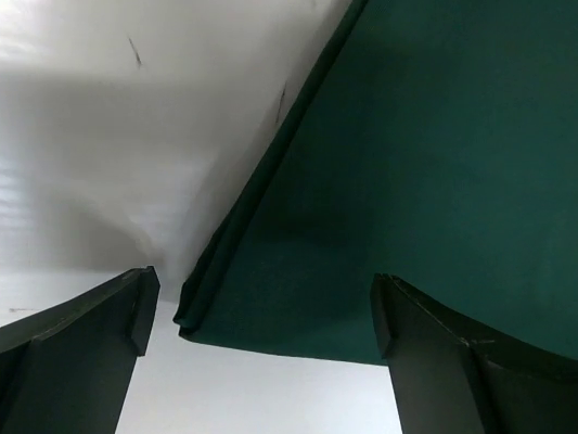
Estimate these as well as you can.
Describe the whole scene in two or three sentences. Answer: A dark green piece of cloth with a folded edge lies on a white, slightly shiny surface that has a few dark marks. Two black gripper fingers reach in from the bottom of the view, one on the left and one on the right. Soft shadows fall across the white surface.
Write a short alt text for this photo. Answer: Green cloth between black gripper fingers
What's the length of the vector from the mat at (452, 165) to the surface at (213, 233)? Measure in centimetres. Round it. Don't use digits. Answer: ten centimetres
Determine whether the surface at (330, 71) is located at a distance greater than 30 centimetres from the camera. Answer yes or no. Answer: no
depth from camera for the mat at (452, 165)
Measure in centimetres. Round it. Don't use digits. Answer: seventeen centimetres
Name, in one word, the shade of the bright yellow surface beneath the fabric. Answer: White
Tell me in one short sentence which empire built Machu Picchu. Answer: The Inca Empire built Machu Picchu.
